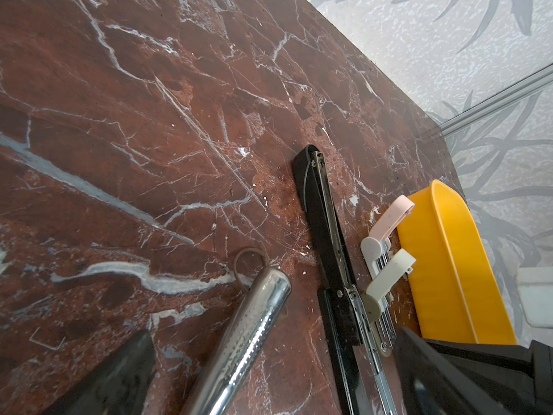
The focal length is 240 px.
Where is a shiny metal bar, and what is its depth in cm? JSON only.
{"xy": [251, 324], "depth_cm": 15.2}
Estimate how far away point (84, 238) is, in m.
0.14
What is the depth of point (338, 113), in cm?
38.5
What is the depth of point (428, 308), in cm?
31.9
